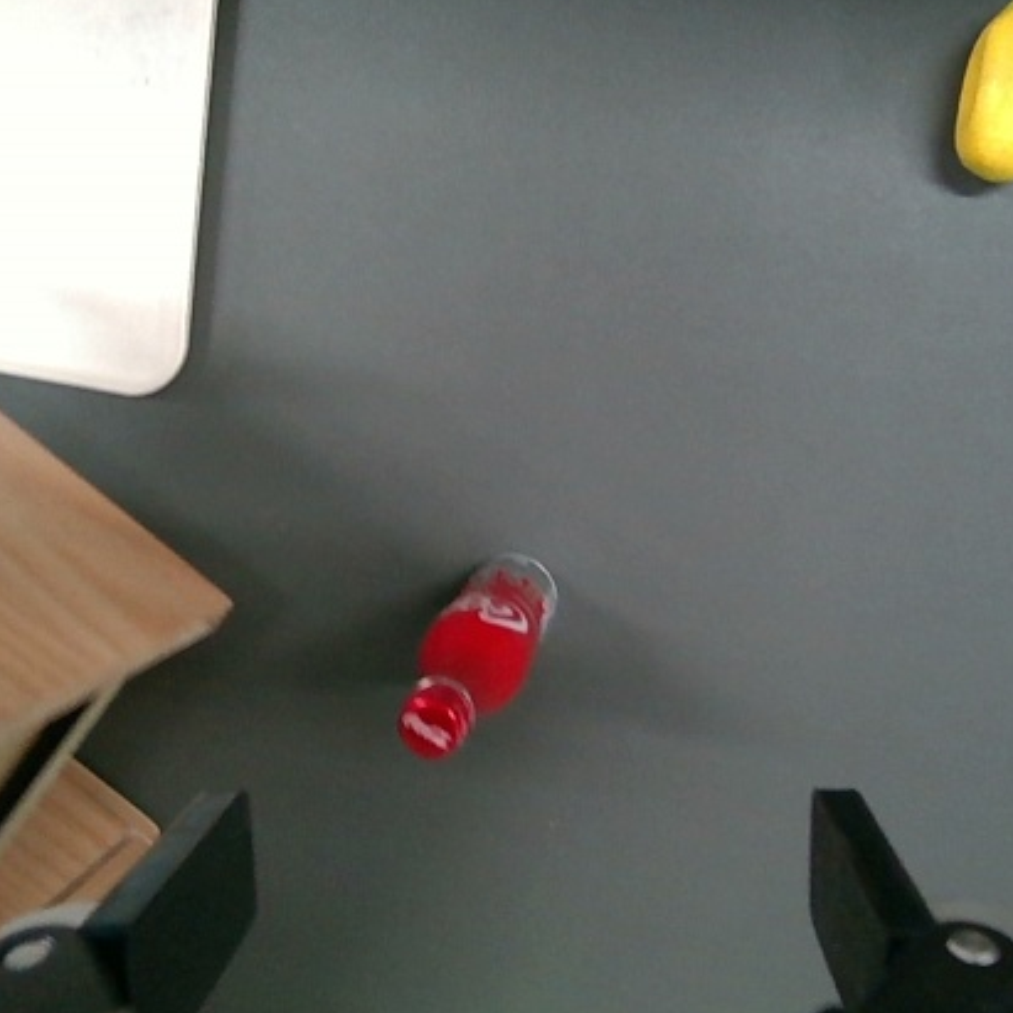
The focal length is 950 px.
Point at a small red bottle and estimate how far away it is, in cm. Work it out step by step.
Position in the image: (479, 649)
Opposite edges: (427, 632), (524, 681)
Size in the image = sqrt((524 - 427)^2 + (681 - 632)^2) = 109 px
Actual size: about 5.2 cm
Depth = focal length * actual size / size in the image = 950 * 5.2 / 109 = 45.3 cm
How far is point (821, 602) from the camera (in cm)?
55.6
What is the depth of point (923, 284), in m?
0.52
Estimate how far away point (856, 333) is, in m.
0.53
